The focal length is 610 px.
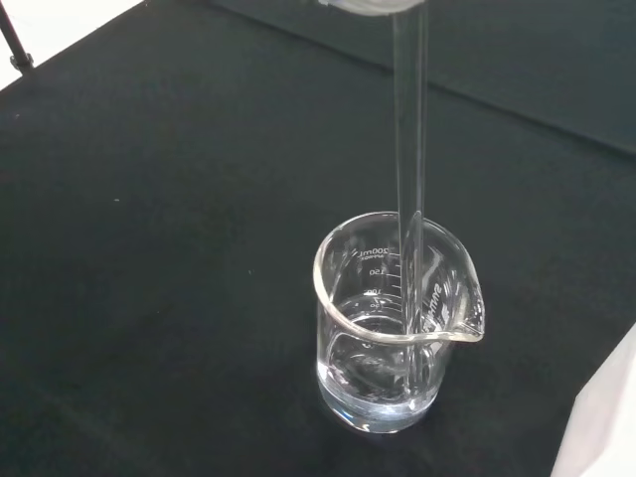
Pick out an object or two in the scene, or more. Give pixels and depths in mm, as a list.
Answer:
- rack [606, 417]: 246 mm

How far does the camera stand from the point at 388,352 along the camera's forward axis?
24.0 cm

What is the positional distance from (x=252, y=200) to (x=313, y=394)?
14.5 cm

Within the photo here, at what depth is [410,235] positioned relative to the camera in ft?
0.912

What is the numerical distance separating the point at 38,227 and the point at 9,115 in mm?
123

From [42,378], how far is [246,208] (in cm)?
15.7

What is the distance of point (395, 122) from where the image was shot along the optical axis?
46.1 centimetres

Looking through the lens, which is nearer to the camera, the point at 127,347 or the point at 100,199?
the point at 127,347

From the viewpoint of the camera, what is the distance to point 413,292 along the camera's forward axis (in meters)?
0.303

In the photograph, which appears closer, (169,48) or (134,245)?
(134,245)

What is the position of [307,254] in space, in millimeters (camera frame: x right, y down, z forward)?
(-8, 10, 377)

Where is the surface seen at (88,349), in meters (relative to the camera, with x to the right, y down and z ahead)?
(-0.126, 0.060, 0.332)

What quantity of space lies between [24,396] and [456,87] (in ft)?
1.230

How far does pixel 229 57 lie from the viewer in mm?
513

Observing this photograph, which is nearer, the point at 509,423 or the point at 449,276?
the point at 449,276

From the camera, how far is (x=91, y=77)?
19.31 inches

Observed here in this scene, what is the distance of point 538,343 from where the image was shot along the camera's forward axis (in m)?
0.340

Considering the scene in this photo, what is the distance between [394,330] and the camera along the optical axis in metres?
0.318
